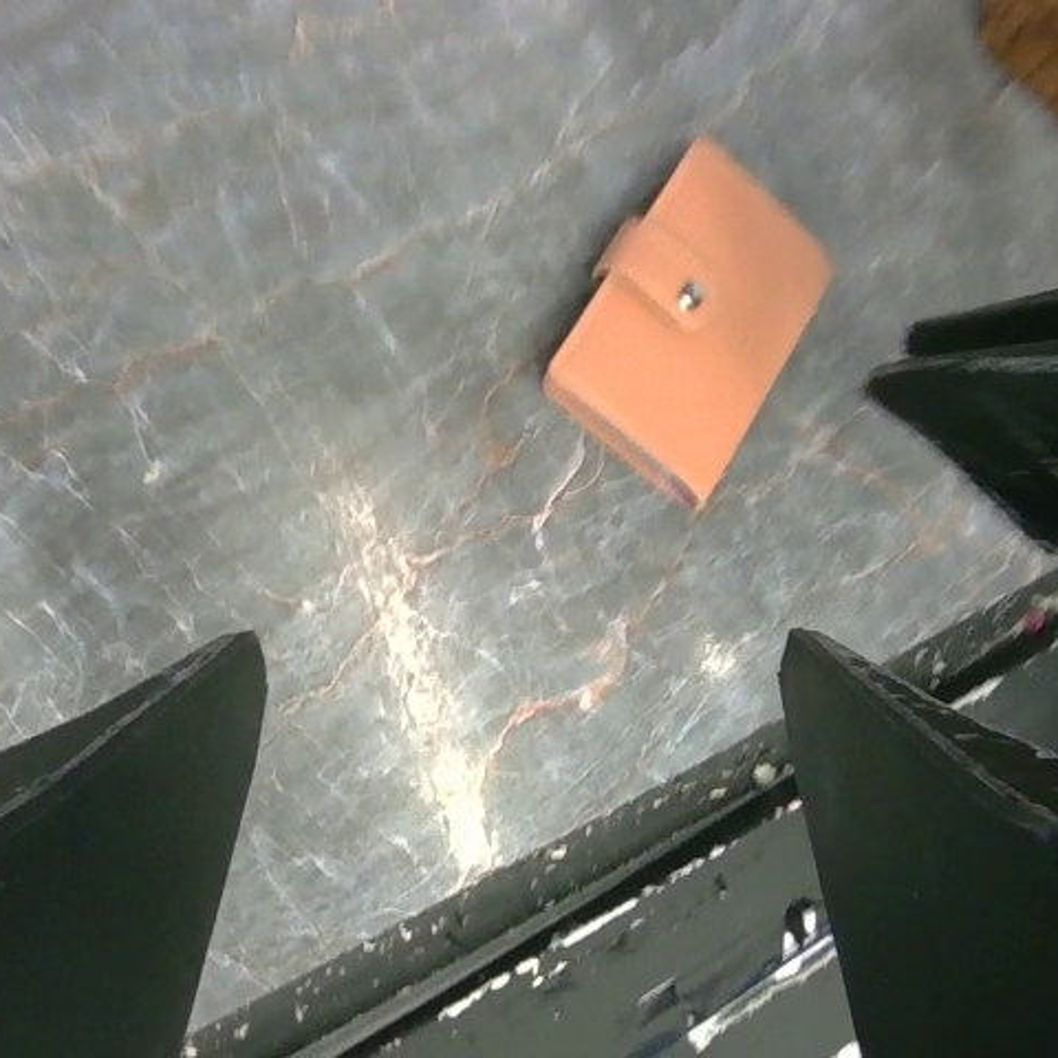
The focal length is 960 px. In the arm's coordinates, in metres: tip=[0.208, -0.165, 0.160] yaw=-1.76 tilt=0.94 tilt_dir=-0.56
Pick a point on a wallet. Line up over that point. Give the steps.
Wallet: at (671, 358)
Spot straight below the gripper: (299, 583)
Offset right in the image: about 0.121 m
Offset up in the image: about 0.072 m
Image right, in the arm's axes = (cos(yaw), sin(yaw)) = (cos(-1.76), sin(-1.76)) = (-0.188, -0.982)
Image up, in the arm's axes = (-sin(yaw), cos(yaw)) = (0.982, -0.188)
Move = offset right * image right + offset up * image up = 0.121 * (-0.188, -0.982) + 0.072 * (0.982, -0.188) = (0.048, -0.132) m
Target = tip + move = (0.208, -0.165) + (0.048, -0.132) = (0.256, -0.297) m
Length of the move = sqrt(0.048^2 + (-0.132)^2) = 0.140 m
Already lined up (within 0.02 m)? 0.140 >= 0.02, so no
